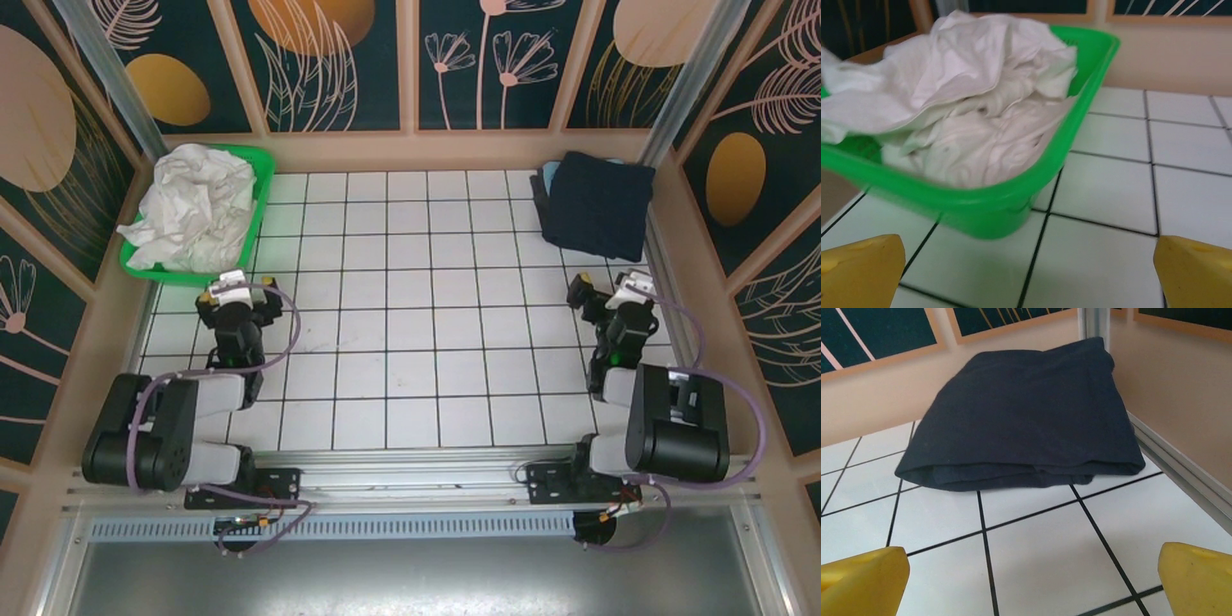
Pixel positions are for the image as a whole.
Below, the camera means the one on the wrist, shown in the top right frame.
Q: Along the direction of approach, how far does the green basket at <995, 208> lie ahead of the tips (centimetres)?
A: 4.4 cm
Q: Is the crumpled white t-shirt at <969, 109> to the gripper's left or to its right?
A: left
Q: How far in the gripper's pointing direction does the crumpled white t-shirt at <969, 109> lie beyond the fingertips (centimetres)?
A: 19.0 cm
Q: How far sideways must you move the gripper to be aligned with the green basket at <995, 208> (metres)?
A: left 0.018 m
